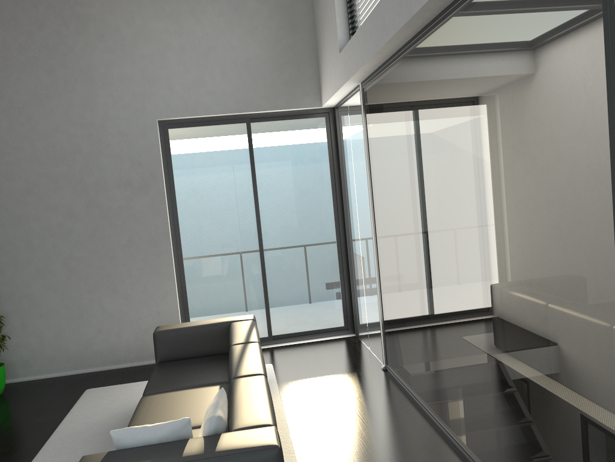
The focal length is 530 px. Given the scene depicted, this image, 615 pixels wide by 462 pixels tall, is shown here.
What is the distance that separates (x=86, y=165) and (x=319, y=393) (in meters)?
3.47

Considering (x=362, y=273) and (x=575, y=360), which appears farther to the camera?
(x=362, y=273)

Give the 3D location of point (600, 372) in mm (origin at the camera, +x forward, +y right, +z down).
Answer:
(1985, 1091, 527)

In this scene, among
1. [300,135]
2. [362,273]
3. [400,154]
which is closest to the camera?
[400,154]

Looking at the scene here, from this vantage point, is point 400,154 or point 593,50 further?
point 400,154

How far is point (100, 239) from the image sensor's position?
5.85 meters

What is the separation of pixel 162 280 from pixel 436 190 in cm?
366

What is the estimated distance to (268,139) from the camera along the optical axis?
617 cm

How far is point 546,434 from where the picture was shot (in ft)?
7.86

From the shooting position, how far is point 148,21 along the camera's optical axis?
578 centimetres

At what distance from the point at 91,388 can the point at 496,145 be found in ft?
15.2

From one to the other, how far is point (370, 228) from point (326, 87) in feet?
5.51

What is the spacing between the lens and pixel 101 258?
19.3 ft

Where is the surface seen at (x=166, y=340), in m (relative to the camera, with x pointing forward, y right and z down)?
(4.71, -1.25, 0.97)

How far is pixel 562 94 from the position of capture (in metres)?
2.03

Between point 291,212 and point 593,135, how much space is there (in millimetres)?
4542

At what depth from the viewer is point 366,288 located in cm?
560

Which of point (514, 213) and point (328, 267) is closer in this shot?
point (514, 213)

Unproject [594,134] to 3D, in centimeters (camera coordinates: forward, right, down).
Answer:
(188, 101, -34)

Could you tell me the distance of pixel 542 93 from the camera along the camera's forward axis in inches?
85.0

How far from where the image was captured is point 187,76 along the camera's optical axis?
588 cm

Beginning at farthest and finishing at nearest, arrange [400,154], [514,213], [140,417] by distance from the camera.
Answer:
[400,154]
[140,417]
[514,213]

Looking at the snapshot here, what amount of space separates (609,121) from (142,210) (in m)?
5.00
